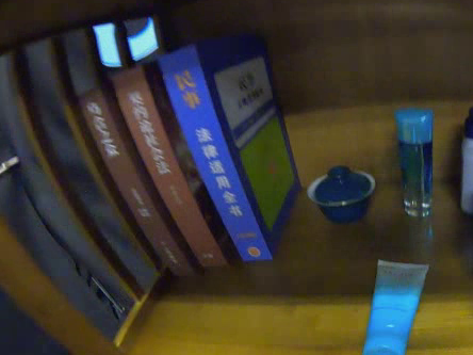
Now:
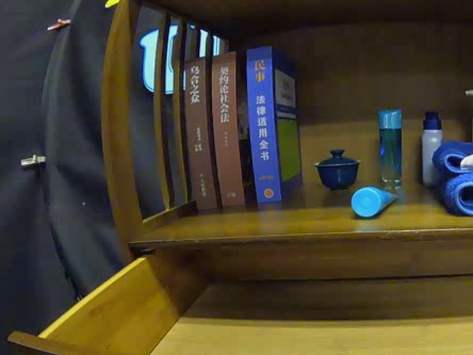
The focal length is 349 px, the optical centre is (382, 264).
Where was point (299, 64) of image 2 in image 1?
[266, 31]
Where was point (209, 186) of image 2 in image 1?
[176, 252]
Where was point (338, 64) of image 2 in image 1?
[326, 21]
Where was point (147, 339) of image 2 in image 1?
out of view
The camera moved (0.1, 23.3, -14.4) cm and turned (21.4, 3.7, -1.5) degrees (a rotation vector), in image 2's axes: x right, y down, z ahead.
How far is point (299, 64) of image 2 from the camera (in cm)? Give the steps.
Same point in image 1: (266, 31)
Lens distortion: too large to triangulate
Depth by eye ≈ 54.3 cm
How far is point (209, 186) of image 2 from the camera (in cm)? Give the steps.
Same point in image 1: (176, 252)
Lens distortion: too large to triangulate
Depth by eye ≈ 44.8 cm
